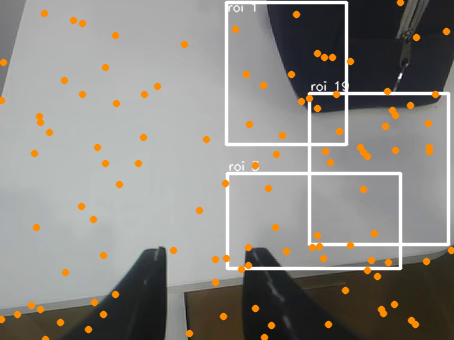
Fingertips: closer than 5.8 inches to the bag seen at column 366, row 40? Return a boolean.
False
